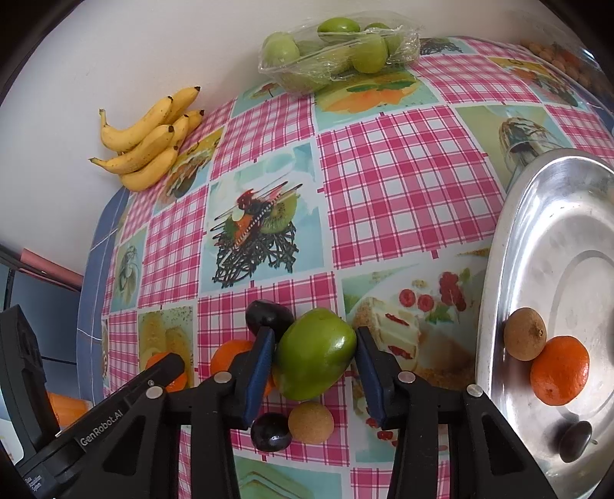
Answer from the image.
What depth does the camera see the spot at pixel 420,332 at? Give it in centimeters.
11.5 centimeters
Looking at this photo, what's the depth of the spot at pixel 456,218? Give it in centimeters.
12.2 centimeters
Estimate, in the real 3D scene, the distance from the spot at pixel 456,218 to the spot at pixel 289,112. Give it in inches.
8.0 inches
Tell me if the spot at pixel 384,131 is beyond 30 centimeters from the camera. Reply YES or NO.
NO
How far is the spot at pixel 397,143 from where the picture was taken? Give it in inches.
5.9 inches
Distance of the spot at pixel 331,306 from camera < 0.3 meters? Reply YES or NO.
YES
